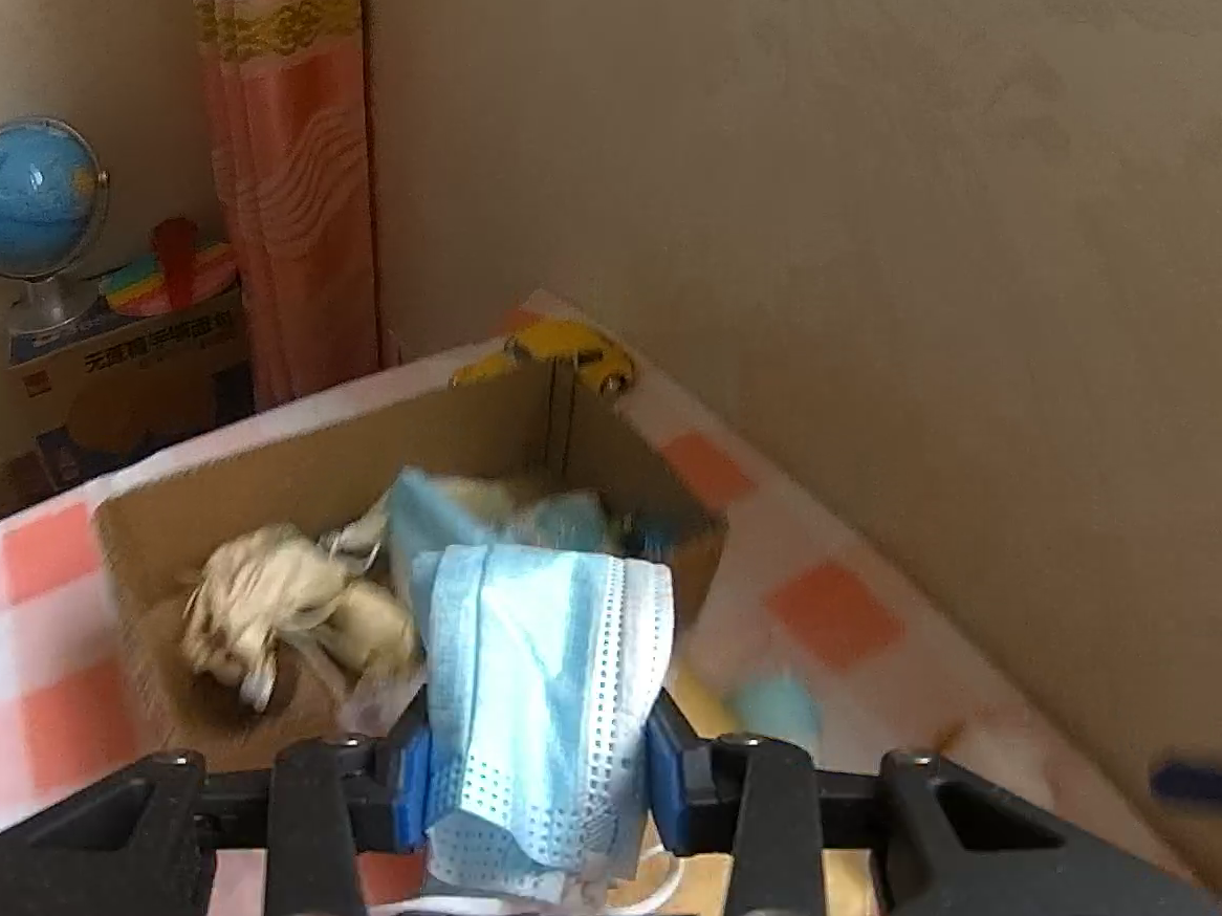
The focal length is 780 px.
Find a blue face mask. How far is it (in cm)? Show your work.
Position in the image: (545, 649)
Endpoints: (429, 718), (643, 729)
Span in pixels = sqrt((643 - 429)^2 + (729 - 718)^2) = 214 px
Physical span: about 3.5 cm
Depth = focal length * physical span / span in pixels = 780 * 3.5 / 214 = 12.8 cm
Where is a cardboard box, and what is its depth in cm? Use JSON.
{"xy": [528, 422], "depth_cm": 39.0}
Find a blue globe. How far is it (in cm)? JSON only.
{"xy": [27, 190], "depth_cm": 71.9}
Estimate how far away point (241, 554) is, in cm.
30.4
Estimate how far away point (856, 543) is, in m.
0.390
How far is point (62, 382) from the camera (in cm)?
85.3
